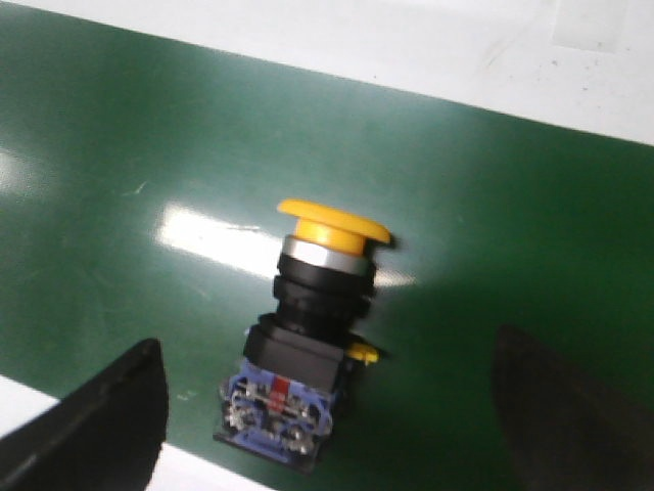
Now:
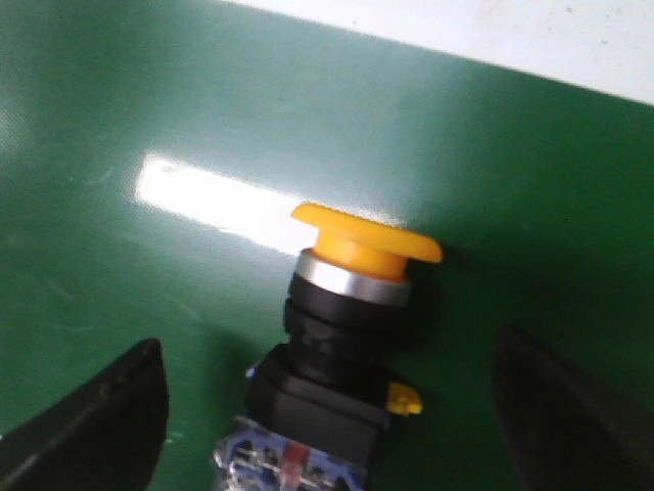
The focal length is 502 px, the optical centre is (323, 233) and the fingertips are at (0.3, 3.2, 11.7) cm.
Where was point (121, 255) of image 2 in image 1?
[150, 251]
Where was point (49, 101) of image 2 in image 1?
[96, 132]
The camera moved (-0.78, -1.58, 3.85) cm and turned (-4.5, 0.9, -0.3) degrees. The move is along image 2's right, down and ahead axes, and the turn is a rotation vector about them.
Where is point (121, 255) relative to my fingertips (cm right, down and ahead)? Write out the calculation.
Same point in image 1: (150, 251)
Lens distortion: small
Corrected for the turn = (150, 251) rotated by (4.5, -0.9, 0.3) degrees = (141, 211)
Parallax in y = 211 − 255 = -44 px
Pixels from centre = 211 − 233 = -22 px
Depth = (focal length × move down − pixels from centre × move ahead) ÷ parallax = (502 × (-1.58) − (-22) × 3.85) ÷ (-44) = (-793.16 − (-84.7)) ÷ (-44) = -708.46 ÷ (-44) = 16.1 cm
Right of the camera = (x − centre x) × depth ÷ focal length = (121 − 323) × 16.1 ÷ 502 = -6.5 cm
Down from the camera = (y − centre y) × depth ÷ focal length = (255 − 233) × 16.1 ÷ 502 = 0.7 cm
Offset = (right, down, depth) − fingertips = (-6.5, 0.7, 16.1) − (0.3, 3.2, 11.7) = (-6.8, -2.5, 4.4) cm
Between the fingers? no
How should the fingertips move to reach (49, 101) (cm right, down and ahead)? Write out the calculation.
Same point in image 1: (96, 132)
Lens distortion: small
Corrected for the turn = (96, 132) rotated by (4.5, -0.9, 0.3) degrees = (83, 88)
Parallax in x = 83 − 49 = 34 px
Pixels from centre = 83 − 323 = -240 px
Depth = (focal length × move right − pixels from centre × move ahead) ÷ parallax = (502 × (-0.78) − (-240) × 3.85) ÷ 34 = (-391.56 − (-924)) ÷ 34 = 532.44 ÷ 34 = 15.7 cm
Right of the camera ≈ -8.5 cm
Down from the camera ≈ -4.0 cm
Offset = (right, down, depth) − fingertips = (-8.5, -4.0, 15.7) − (0.3, 3.2, 11.7) = (-8.8, -7.2, 4.0) cm
Between the fingers? no
